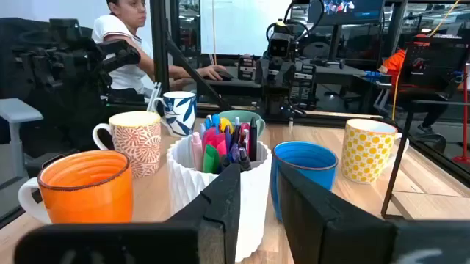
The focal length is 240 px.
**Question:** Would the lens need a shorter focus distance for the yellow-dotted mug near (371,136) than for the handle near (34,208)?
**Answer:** no

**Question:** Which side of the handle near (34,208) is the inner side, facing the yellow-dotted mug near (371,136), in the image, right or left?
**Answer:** right

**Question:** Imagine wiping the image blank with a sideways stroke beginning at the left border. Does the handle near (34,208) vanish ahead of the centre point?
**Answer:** yes

